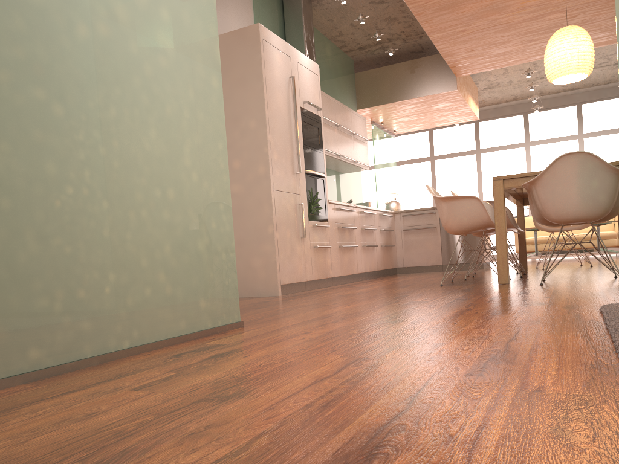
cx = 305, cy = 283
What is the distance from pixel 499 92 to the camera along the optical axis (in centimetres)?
1075

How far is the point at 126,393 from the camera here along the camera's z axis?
4.13 ft

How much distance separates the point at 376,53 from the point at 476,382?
26.5ft

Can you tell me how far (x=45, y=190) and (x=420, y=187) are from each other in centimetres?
1168

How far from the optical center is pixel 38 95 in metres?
1.55

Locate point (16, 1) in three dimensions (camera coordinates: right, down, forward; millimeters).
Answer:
(-814, -794, 1500)

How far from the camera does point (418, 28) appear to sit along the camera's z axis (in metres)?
7.43

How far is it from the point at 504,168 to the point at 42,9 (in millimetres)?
11469

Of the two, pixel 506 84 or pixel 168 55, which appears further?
pixel 506 84

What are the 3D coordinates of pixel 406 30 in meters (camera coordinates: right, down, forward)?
(1.41, -3.55, 7.46)

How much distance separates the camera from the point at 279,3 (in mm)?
6279

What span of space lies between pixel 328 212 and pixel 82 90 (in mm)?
3951

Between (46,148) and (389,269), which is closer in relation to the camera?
(46,148)

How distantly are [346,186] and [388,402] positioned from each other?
712 centimetres

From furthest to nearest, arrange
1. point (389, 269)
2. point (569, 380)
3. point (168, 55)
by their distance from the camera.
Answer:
1. point (389, 269)
2. point (168, 55)
3. point (569, 380)

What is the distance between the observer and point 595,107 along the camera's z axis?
10.8 metres

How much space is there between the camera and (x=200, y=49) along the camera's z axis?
89.1 inches

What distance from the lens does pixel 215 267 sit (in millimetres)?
2285

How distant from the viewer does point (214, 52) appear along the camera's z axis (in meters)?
2.35

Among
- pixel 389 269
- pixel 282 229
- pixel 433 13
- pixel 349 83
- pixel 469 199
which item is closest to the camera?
pixel 469 199

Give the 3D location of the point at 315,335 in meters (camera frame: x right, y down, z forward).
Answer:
(0.04, 0.19, 2.01)

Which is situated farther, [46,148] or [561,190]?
[561,190]

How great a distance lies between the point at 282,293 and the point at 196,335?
248 centimetres
